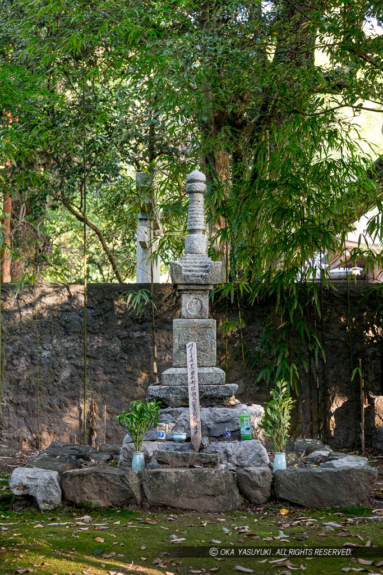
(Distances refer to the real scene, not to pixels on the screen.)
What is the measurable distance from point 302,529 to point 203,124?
14.1 ft

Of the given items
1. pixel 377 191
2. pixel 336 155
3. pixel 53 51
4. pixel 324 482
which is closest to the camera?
pixel 324 482

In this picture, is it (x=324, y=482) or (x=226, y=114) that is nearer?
(x=324, y=482)

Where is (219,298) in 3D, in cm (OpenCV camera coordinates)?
(28, 11, 530)

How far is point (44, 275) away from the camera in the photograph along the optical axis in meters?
5.83

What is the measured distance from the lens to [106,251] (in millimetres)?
7059

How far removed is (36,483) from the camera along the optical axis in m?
3.46

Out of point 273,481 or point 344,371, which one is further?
point 344,371

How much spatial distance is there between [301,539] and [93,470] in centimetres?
142

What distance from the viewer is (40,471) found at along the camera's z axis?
3.58m

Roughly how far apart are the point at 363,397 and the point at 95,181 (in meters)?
4.20

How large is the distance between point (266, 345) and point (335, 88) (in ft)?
8.24

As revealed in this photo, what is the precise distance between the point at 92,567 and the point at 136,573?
0.23m

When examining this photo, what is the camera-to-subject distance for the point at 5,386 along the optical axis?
520cm

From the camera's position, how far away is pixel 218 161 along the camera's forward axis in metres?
5.63

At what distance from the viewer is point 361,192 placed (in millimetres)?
4727

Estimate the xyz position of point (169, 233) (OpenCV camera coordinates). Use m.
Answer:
(-0.29, -0.73, 7.02)

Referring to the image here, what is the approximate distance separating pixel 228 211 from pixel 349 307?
158 cm

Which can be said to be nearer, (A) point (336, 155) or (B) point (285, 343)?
(B) point (285, 343)

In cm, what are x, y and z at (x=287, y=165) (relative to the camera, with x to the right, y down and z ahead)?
(81, -102, 441)

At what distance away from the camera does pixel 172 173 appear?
541cm

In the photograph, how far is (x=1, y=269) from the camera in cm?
747

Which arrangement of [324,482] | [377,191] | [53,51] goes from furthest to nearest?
[53,51] → [377,191] → [324,482]
